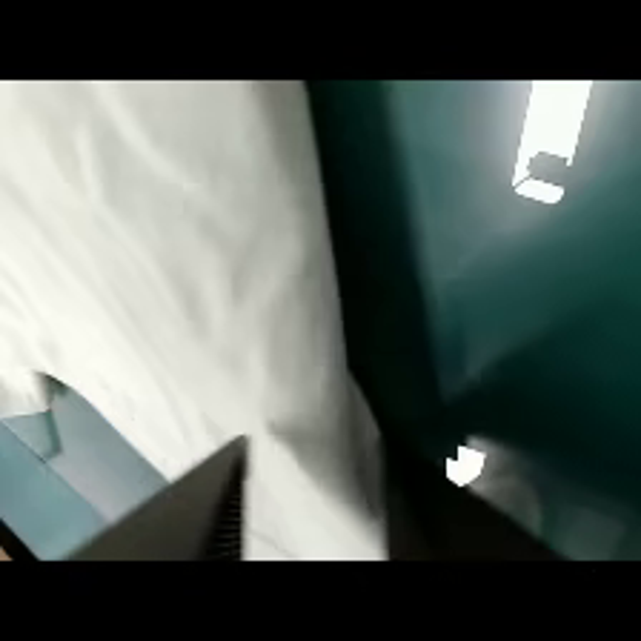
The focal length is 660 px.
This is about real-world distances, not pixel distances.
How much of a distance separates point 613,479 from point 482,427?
0.029 metres

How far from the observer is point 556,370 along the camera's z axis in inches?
5.36

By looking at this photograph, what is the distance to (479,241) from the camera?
0.441 feet

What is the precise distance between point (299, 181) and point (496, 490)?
8.9 centimetres

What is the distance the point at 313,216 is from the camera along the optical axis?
14.1 cm

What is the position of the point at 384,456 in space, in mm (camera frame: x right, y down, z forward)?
(25, 24, 154)

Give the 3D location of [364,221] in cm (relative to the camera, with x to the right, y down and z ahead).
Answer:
(2.0, -3.1, 15.1)

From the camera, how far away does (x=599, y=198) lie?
0.379ft

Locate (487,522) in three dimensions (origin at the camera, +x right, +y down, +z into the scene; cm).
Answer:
(3.7, 2.9, 11.5)

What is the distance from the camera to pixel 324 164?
14.4cm

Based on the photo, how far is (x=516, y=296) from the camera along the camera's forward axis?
134mm

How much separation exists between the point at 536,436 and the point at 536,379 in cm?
1.5

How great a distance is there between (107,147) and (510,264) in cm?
11.0

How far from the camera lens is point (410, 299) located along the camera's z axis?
15.2 cm

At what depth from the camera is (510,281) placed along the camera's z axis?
134 mm

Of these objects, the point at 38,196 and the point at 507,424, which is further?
the point at 38,196

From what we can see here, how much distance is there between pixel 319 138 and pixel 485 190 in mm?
37

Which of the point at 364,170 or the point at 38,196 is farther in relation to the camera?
the point at 38,196

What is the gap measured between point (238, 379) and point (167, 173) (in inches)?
2.28

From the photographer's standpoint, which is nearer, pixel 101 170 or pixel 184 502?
pixel 184 502

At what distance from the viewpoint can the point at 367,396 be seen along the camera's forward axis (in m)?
0.171
